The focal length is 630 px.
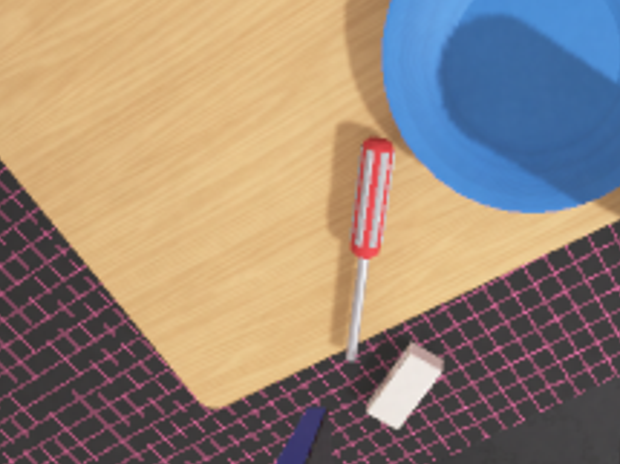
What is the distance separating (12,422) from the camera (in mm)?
561

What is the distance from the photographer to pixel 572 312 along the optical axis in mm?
406

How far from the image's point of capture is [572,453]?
1395 mm

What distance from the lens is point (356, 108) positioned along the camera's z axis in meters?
0.398

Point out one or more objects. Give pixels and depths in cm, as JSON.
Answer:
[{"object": "plate", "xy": [540, 47], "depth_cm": 35.1}, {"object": "screwdriver", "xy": [367, 223], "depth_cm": 40.1}, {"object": "block", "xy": [405, 384], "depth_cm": 44.0}]

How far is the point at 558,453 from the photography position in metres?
1.405

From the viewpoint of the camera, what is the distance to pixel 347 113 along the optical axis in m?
0.401
